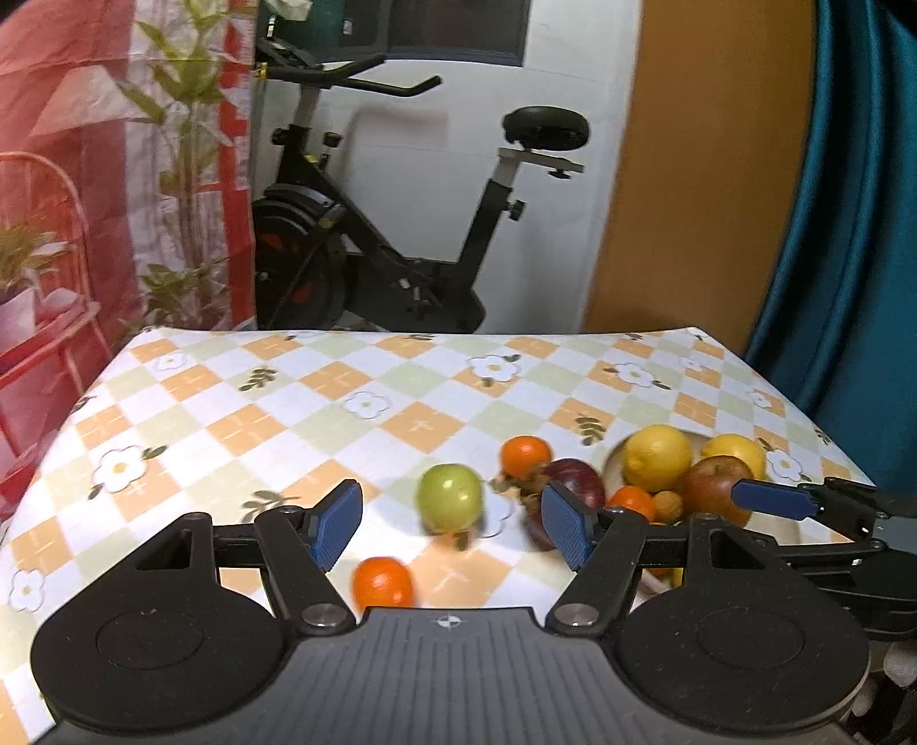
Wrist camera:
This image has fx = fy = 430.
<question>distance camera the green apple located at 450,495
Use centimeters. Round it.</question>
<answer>27 centimeters</answer>
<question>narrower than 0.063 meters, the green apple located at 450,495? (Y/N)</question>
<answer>Y</answer>
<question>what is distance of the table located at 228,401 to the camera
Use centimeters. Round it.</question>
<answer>38 centimeters</answer>
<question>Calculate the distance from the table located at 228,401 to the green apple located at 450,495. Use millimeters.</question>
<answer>247 millimeters</answer>
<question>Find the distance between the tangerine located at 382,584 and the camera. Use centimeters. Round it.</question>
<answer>21 centimeters</answer>
